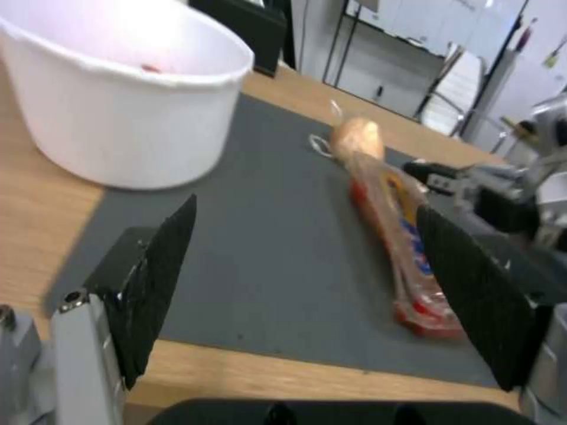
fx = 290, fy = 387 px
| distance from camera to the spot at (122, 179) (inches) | 9.7 |
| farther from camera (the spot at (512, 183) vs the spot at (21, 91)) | spot at (512, 183) |
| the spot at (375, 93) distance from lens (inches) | 121.9 |
